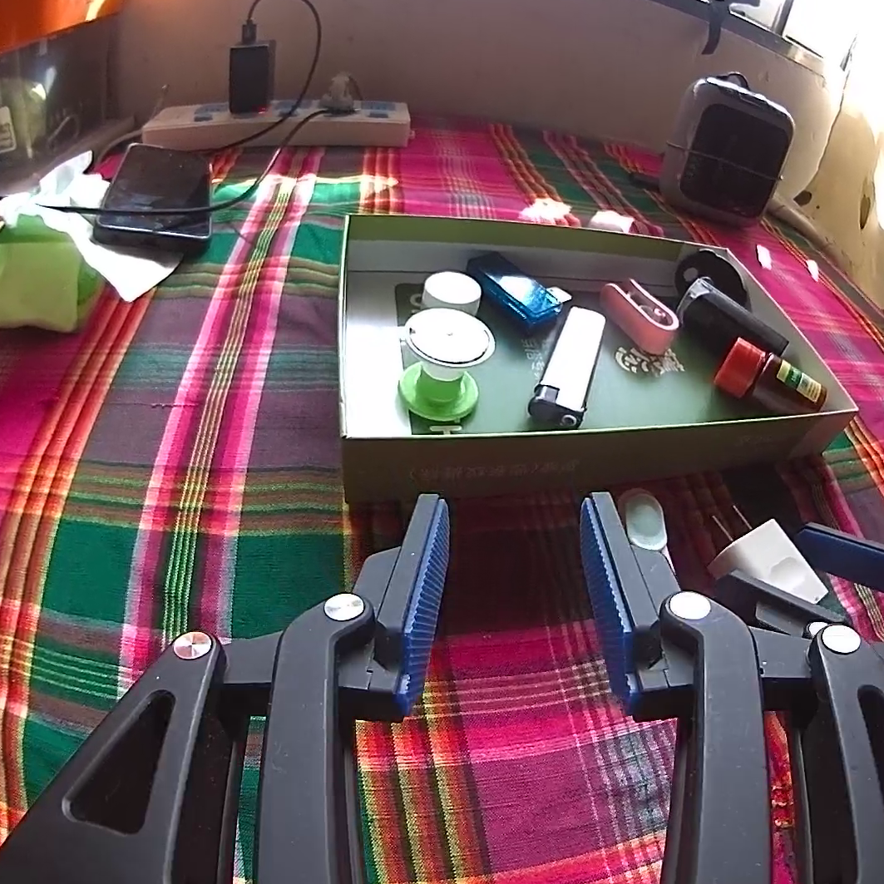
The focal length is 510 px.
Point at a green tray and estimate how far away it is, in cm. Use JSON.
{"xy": [595, 452], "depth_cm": 17.6}
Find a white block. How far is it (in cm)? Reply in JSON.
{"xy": [770, 556], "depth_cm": 16.3}
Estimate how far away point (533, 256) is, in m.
0.28
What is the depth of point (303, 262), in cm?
25.9
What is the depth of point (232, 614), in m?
0.13
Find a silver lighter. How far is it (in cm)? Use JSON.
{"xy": [572, 367], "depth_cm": 22.6}
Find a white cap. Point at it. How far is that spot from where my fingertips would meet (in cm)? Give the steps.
Where the fingertips would meet: at (508, 509), depth ~ 13.1 cm
White cap: at (451, 293), depth ~ 23.5 cm
Forward = object depth - fingertip depth = 23.5 - 13.1 = 10.4 cm
Right of the fingertips ~ -2.7 cm
Down from the fingertips ~ -7.3 cm
Distance = sqrt(forward**2 + right**2 + down**2) = sqrt(10.4**2 + (-2.7)**2 + (-7.3)**2) = 13.0 cm
